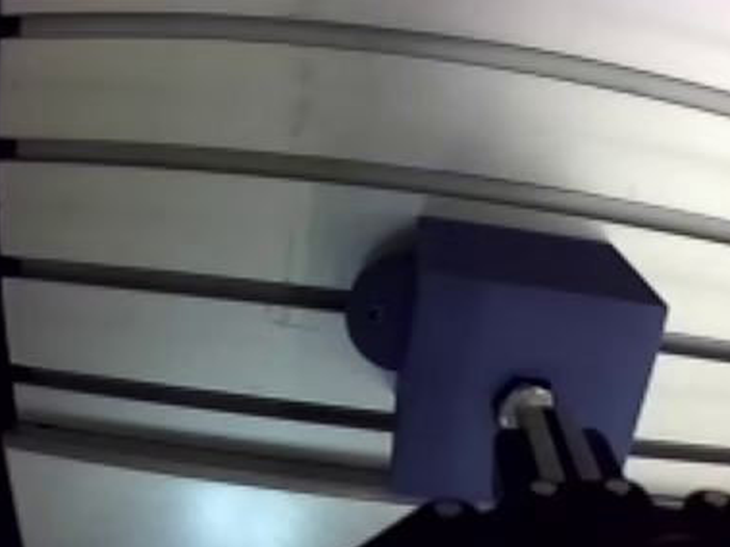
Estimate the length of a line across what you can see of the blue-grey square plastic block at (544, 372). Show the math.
Actual span ~ 7.4 cm
Endpoints: (406, 354), (645, 386)
Apparent span = sqrt((645 - 406)**2 + (386 - 354)**2) = 241 px
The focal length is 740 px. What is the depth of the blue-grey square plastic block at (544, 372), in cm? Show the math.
Distance = focal length * actual span / apparent span = 740 * 7.4 / 241 = 22.7 cm
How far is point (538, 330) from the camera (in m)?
0.21
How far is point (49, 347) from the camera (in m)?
0.29
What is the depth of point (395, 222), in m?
0.27
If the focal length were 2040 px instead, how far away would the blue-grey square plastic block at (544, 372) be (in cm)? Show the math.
Distance = focal length * actual span / apparent span = 2040 * 7.4 / 241 = 62.6 cm
